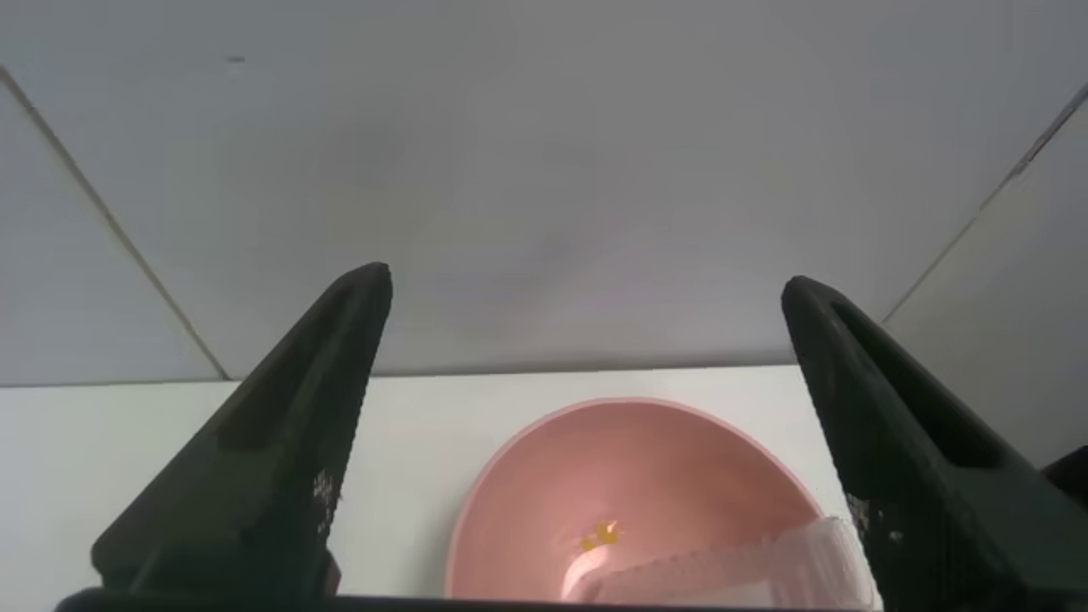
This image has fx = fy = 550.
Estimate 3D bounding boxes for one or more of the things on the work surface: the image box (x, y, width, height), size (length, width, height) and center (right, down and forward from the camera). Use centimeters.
pink bowl: [445, 398, 374, 204], [14.2, 6.5, 7.1], [2.8, 9.2, 25.3] cm

